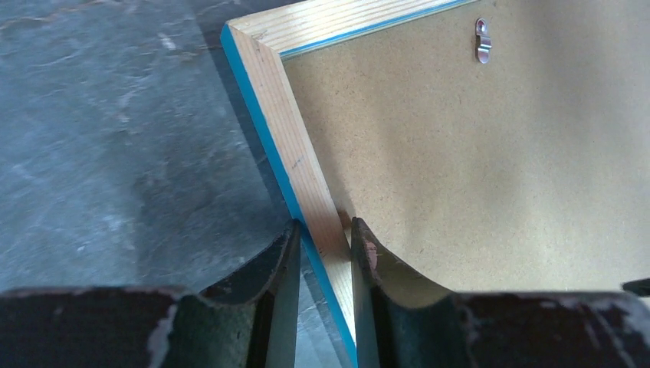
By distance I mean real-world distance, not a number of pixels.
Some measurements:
* **distance from the spot at (162, 256) to the spot at (100, 244):** 0.022 metres
* **distance from the spot at (61, 254) to the spot at (466, 349):** 0.140 metres
* **distance from the spot at (490, 227) to the spot at (323, 243):** 0.109 metres
* **which nearer the spot at (100, 244) or the spot at (466, 349):** the spot at (466, 349)
* **the spot at (490, 227) distance to camera:** 0.192 metres
